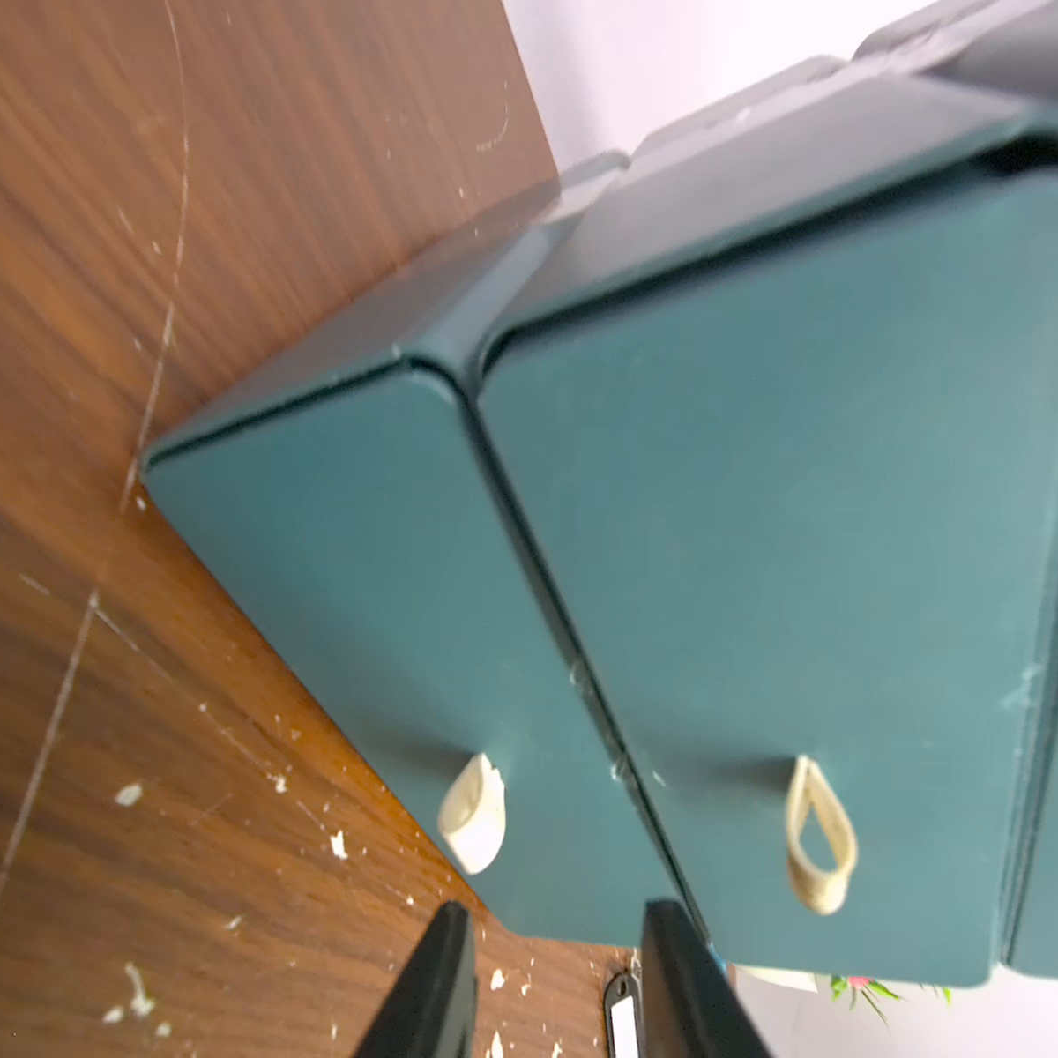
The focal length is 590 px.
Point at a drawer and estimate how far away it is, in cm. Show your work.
Pixel: (785, 435)
Edge pixels: (502, 468), (1056, 559)
Size in pixels = √((1056 - 502)² + (559 - 468)²) = 561 px
Real size ≈ 7.6 cm
Depth = focal length · real size / size in pixels = 590 · 7.6 / 561 = 8.0 cm
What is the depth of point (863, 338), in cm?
6.8
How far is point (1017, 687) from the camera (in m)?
0.092
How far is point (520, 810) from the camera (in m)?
0.154
